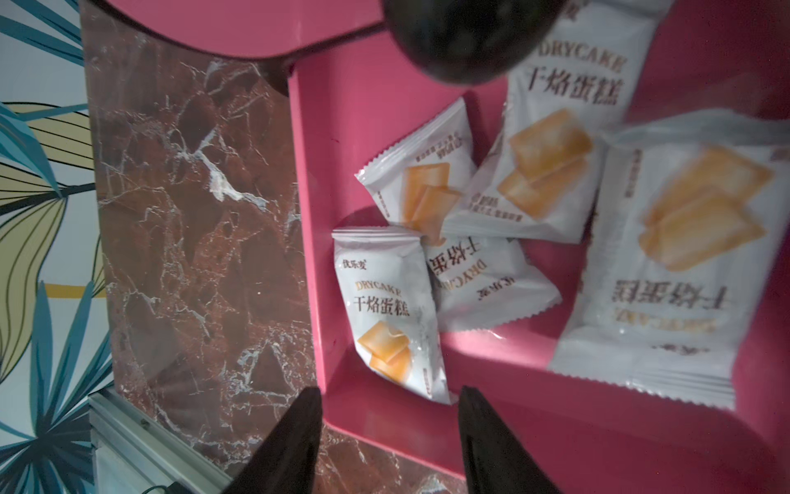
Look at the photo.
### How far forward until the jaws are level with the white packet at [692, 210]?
0.010 m.

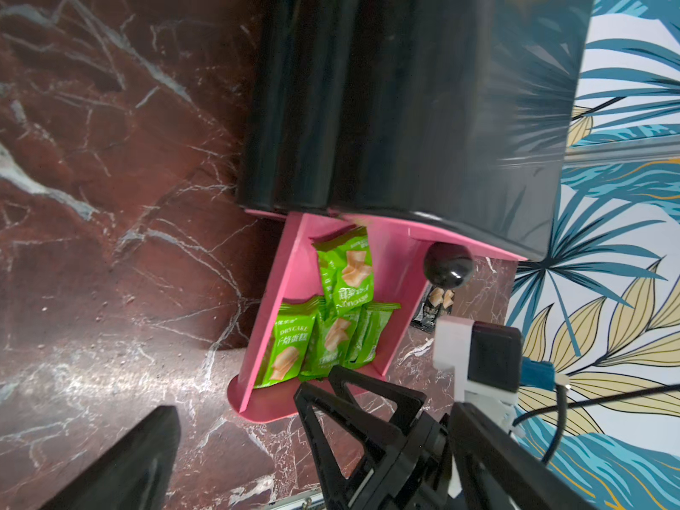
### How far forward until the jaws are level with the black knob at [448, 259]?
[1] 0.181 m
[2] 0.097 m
[2] 0.097 m

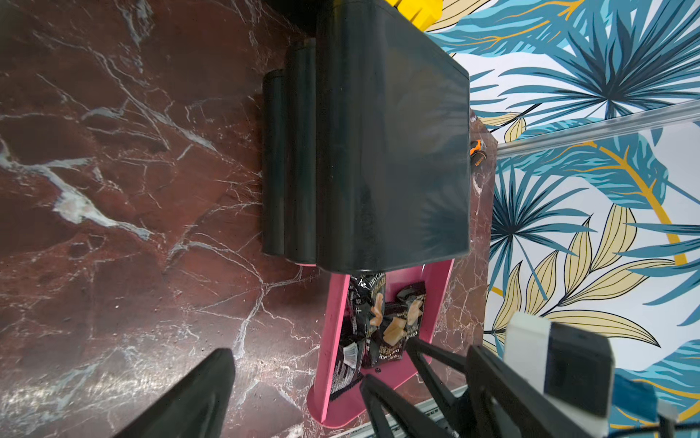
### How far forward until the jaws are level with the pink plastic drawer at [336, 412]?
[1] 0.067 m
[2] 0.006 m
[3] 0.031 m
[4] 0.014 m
[1] 0.067 m

